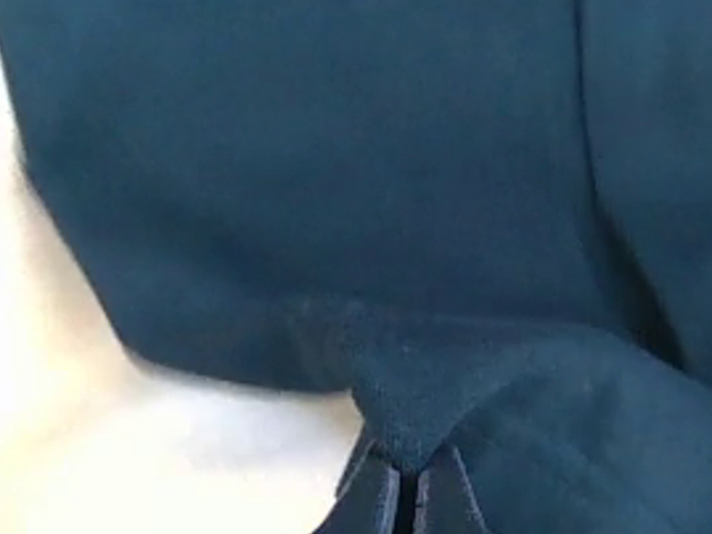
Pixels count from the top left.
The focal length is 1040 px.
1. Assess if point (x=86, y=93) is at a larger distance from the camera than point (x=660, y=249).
No
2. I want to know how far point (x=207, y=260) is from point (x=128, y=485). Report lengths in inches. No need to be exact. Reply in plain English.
Close to 2 inches.
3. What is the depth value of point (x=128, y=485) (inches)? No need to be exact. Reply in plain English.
9 inches or so.
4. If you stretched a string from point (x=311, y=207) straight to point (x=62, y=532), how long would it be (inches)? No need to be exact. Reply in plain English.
Best guess: 4 inches.
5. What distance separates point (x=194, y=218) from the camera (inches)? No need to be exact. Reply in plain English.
I'd estimate 9 inches.
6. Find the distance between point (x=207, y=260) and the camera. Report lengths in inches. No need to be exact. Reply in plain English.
Close to 9 inches.
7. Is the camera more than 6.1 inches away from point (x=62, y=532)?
Yes
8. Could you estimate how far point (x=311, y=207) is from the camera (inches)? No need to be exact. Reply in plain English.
I'd say 9 inches.
